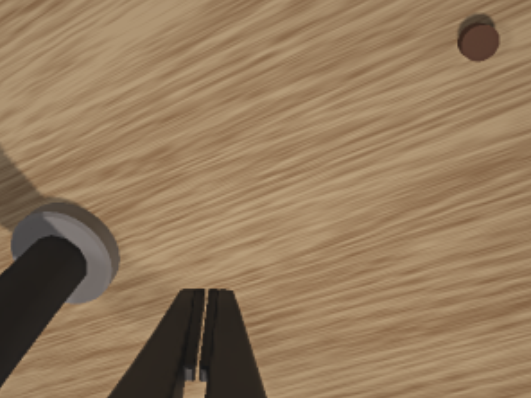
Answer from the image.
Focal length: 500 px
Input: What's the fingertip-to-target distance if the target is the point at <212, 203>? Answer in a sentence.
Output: I'd put it at 27 cm.
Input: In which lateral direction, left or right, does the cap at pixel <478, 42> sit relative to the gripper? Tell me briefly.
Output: Easy: right.
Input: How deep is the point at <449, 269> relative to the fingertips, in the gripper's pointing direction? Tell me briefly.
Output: Approx. 22 cm.
